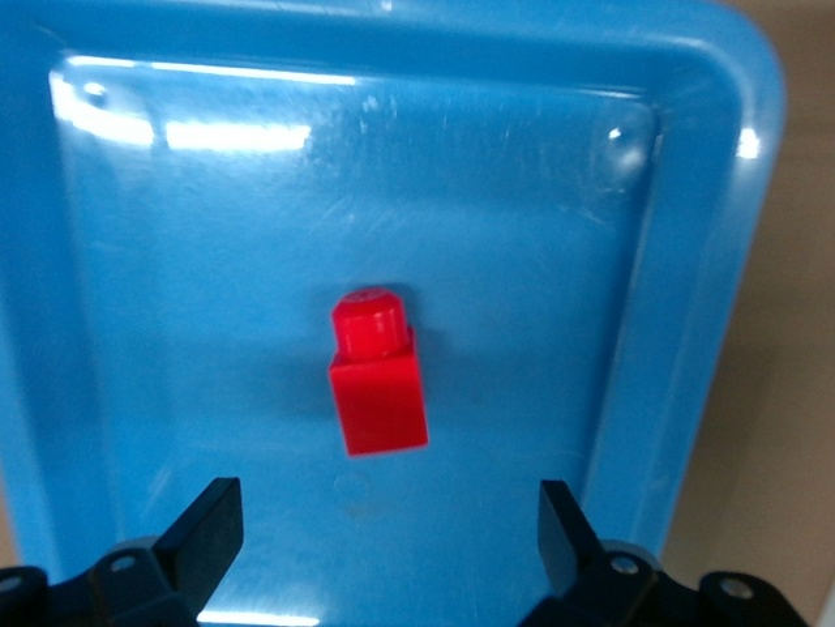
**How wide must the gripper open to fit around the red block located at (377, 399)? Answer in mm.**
33

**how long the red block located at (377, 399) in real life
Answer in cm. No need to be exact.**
6

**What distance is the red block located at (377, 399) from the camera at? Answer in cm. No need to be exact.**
19

